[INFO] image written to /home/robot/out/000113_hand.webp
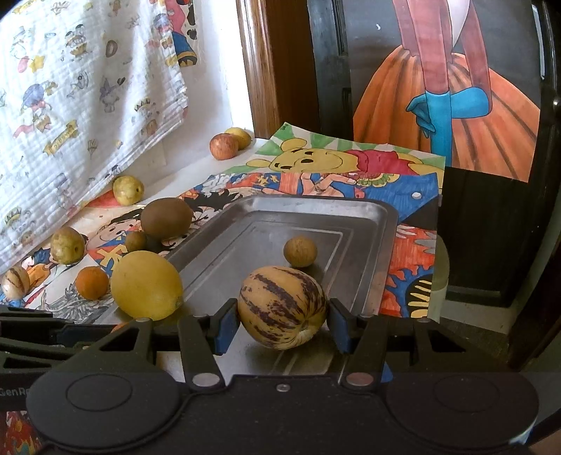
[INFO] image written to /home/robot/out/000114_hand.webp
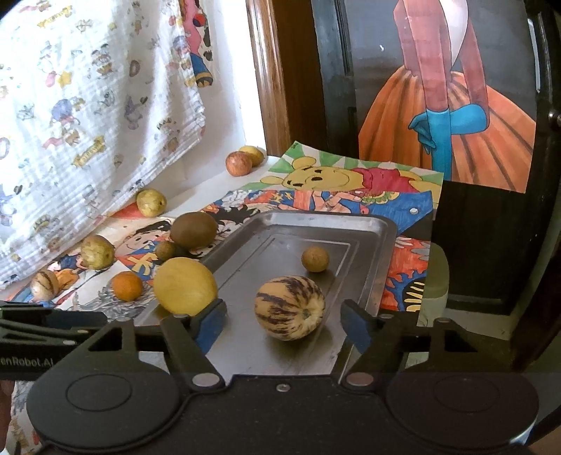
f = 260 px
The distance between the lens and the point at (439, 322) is 81 mm.
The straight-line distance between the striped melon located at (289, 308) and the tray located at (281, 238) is 172 mm.
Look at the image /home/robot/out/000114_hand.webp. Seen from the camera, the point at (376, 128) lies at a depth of 711 mm.
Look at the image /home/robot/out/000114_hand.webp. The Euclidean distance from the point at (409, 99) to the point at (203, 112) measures 565 mm.
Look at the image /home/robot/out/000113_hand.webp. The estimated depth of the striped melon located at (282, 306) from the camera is 117 mm.
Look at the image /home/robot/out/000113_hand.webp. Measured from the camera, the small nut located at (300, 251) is 212 mm away.
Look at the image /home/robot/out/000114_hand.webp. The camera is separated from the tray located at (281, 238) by 339 mm.
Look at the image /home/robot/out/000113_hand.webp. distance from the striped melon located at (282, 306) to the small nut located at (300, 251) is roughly 98 mm
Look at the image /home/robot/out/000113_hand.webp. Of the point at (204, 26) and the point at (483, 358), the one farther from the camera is the point at (204, 26).
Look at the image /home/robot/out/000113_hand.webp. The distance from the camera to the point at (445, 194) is 698 mm.
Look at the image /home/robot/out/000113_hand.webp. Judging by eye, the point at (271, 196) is 329 mm from the camera.
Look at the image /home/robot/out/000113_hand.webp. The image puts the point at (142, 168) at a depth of 462 mm.
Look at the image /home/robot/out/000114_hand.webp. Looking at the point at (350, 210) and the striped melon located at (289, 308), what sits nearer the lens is the striped melon located at (289, 308).
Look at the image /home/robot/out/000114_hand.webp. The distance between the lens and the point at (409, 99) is 618 mm.
